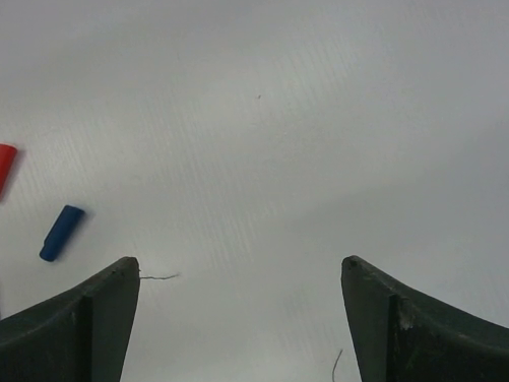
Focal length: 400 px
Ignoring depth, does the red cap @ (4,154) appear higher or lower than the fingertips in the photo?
higher
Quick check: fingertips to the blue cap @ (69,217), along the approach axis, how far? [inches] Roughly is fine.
3 inches
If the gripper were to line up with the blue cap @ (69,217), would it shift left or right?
left
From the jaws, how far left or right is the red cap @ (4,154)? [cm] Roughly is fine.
16 centimetres left
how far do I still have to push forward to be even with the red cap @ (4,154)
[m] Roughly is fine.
0.12 metres
